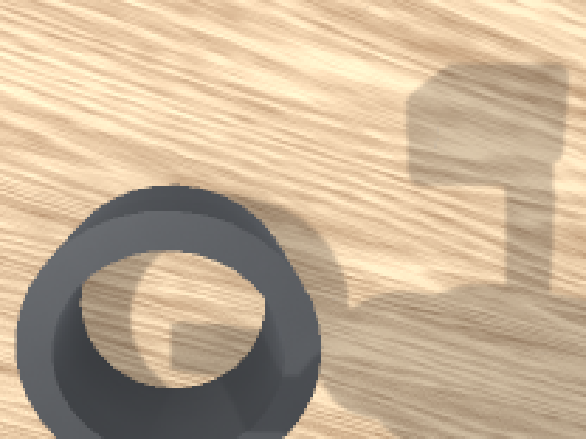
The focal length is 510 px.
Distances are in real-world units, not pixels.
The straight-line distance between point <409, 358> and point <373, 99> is 11 centimetres.
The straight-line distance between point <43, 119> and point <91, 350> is 9 centimetres.
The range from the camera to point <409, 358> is 23 centimetres.
